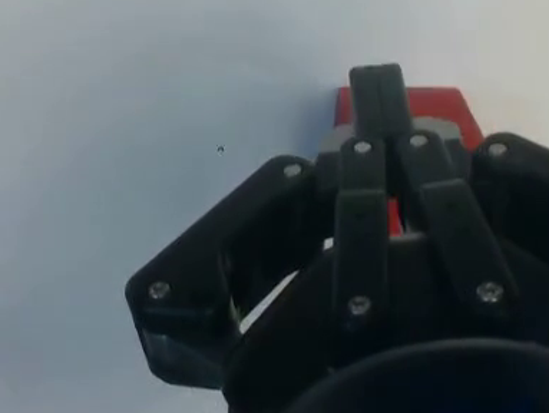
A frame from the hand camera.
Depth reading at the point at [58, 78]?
About 34.1 cm

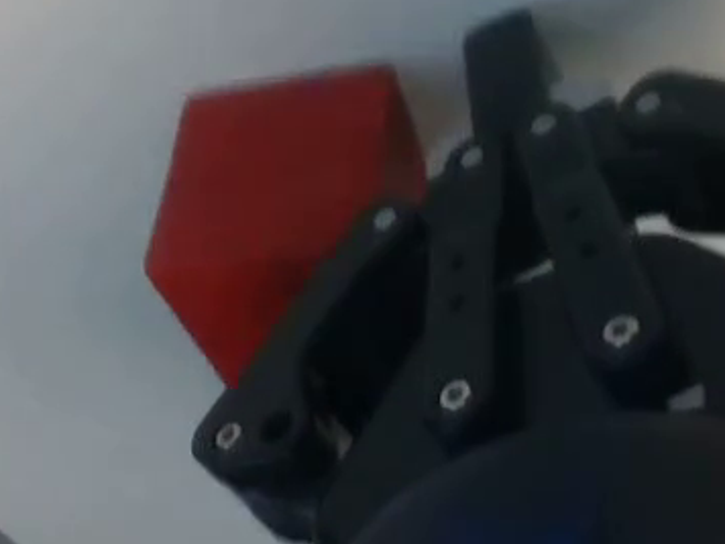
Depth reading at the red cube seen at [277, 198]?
About 23.8 cm

